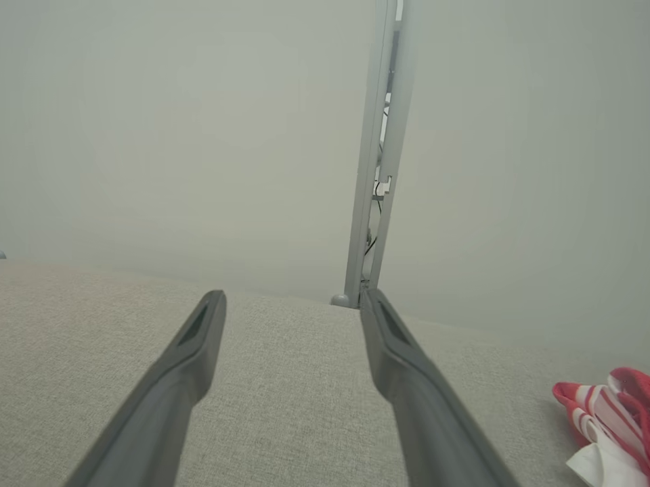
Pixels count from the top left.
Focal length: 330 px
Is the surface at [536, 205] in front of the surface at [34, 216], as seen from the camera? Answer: Yes.
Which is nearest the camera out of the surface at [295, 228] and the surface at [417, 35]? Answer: surface at [417, 35]
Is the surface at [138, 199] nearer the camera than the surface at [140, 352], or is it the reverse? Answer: surface at [140, 352]
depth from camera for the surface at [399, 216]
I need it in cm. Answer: 68.0
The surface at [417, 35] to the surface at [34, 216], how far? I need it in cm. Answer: 92.8
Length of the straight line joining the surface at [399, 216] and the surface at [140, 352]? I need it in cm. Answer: 52.2
